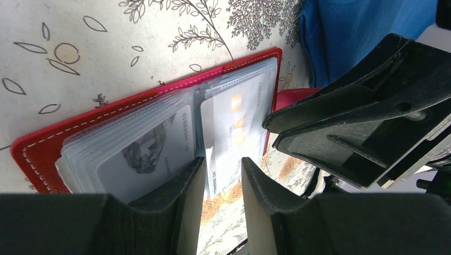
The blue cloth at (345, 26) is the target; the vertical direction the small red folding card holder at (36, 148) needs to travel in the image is up.
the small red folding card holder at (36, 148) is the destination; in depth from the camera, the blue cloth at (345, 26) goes closer
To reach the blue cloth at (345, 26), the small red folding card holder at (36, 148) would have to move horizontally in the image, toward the right.
